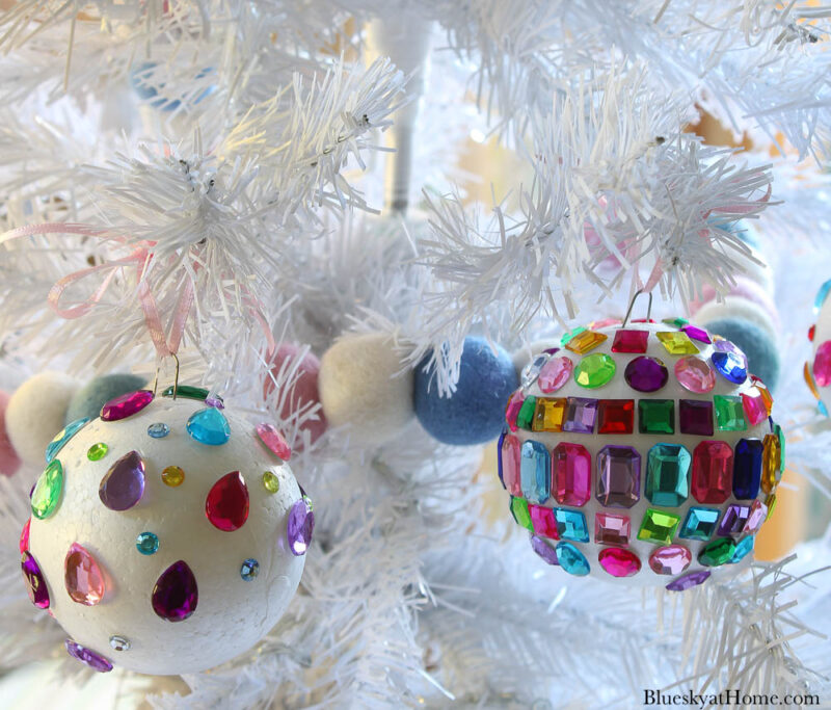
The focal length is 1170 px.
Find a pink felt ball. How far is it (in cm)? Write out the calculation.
Location: (299, 388)
Opposite edges: (284, 343), (316, 440)
Apparent size = √((316 - 284)² + (440 - 343)²) = 102 px
Real size ≈ 3.3 cm
Distance = focal length × real size / apparent size = 1170 × 3.3 / 102 = 37.9 cm
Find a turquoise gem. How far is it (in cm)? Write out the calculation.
Location: (535, 472)
Opposite edges: (532, 441), (538, 502)
Apparent size = √((538 - 532)² + (502 - 441)²) = 61 px
Real size ≈ 1.7 cm
Distance = focal length × real size / apparent size = 1170 × 1.7 / 61 = 32.6 cm
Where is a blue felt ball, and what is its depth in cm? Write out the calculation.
Location: (467, 396)
Opposite edges: (428, 432), (509, 356)
Apparent size = √((509 - 428)² + (432 - 356)²) = 111 px
Real size ≈ 3.5 cm
Distance = focal length × real size / apparent size = 1170 × 3.5 / 111 = 36.9 cm
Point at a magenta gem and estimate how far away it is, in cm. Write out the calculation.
Location: (176, 593)
Opposite edges: (169, 621), (182, 560)
Apparent size = √((182 - 169)² + (621 - 560)²) = 62 px
Real size ≈ 1.5 cm
Distance = focal length × real size / apparent size = 1170 × 1.5 / 62 = 28.3 cm
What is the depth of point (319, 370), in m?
0.380
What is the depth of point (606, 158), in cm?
29.2
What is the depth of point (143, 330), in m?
0.323
